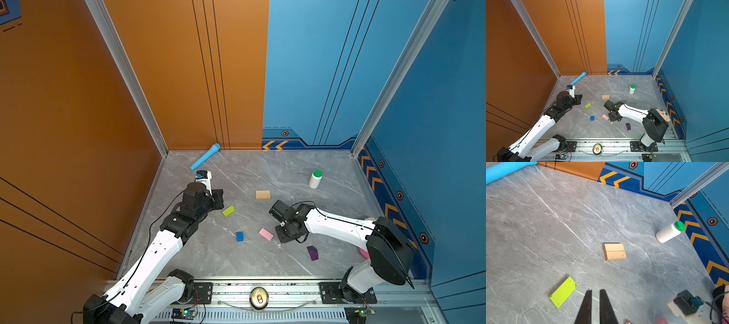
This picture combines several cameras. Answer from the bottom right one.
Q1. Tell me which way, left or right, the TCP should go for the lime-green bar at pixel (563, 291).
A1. left

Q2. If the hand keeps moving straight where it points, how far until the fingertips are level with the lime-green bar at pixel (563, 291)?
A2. about 0.117 m

